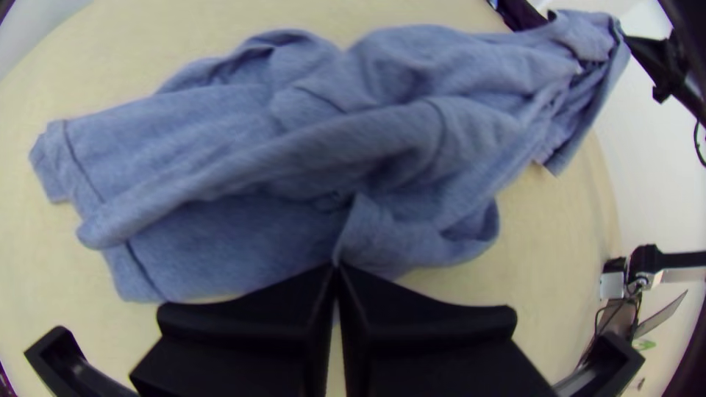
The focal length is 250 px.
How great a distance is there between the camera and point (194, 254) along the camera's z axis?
113 mm

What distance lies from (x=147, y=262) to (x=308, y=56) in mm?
145

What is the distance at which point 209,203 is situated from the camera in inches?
4.64

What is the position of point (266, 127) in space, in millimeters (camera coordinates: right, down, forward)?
(-35, -39, 122)

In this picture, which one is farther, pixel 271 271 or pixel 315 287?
pixel 271 271

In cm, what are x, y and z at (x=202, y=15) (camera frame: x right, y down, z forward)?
(-11.9, -16.9, 15.8)

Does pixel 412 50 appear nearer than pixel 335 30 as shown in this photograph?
Yes

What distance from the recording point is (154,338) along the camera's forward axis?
0.11 metres

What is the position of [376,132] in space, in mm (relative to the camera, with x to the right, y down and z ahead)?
(15, -25, 87)

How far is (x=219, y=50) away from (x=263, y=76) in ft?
0.18

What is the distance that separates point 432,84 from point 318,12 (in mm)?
151

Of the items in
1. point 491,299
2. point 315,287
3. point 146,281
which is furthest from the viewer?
point 491,299

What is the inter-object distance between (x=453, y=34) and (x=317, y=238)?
148 mm

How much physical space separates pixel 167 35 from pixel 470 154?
0.24 meters

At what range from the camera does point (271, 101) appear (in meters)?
0.11

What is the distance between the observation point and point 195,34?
0.15 meters

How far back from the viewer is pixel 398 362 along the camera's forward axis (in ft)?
0.13

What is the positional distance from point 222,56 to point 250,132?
90 mm

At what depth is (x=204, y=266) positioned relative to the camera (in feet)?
0.37

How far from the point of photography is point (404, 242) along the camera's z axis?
129 millimetres

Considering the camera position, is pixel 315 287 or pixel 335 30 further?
pixel 335 30

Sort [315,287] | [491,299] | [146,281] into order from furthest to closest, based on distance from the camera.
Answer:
1. [491,299]
2. [146,281]
3. [315,287]

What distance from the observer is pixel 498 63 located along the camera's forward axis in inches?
4.63
